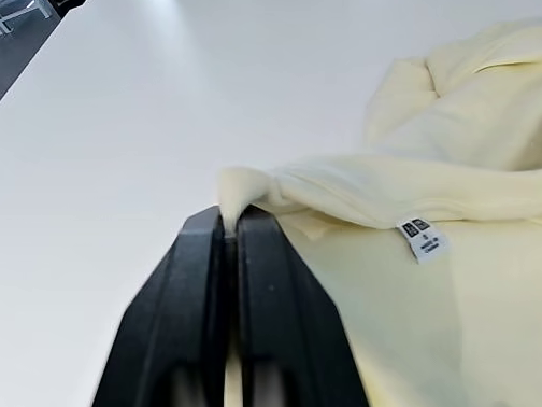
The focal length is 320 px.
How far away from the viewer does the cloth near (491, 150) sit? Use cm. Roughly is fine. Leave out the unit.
20
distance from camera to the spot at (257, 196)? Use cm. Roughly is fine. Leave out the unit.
9
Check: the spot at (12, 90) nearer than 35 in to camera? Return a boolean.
true
